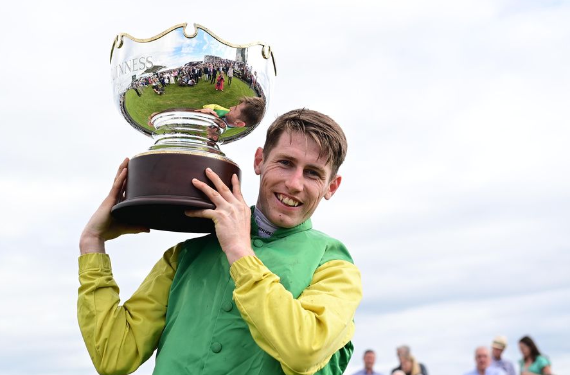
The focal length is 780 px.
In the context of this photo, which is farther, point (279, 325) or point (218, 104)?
point (218, 104)

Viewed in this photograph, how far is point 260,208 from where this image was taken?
3475mm

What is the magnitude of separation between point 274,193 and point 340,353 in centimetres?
76

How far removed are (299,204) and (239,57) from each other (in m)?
0.70

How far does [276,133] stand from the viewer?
3447mm

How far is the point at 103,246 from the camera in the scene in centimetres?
354

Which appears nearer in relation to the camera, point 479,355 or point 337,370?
point 337,370

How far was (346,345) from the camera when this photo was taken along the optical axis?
3.43 meters

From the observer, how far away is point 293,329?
287cm

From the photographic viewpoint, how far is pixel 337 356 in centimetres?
335

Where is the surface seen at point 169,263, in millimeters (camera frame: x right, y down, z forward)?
(-530, 351, 3610)

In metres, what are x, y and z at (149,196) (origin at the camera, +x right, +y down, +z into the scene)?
(-0.56, 0.04, 3.23)

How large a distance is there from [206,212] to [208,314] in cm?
45

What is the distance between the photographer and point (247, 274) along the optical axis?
9.77ft

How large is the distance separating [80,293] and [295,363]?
111cm

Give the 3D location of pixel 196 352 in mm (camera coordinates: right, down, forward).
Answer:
(-360, 675, 3208)

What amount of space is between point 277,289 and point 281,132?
78cm

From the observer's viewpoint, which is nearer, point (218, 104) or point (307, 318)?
point (307, 318)

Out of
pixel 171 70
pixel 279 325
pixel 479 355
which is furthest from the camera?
pixel 479 355

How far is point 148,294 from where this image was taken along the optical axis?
11.5 feet

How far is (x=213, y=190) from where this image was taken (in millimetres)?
3209

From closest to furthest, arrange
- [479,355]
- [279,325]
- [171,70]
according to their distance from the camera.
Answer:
[279,325] < [171,70] < [479,355]

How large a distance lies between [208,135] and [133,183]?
0.45 metres
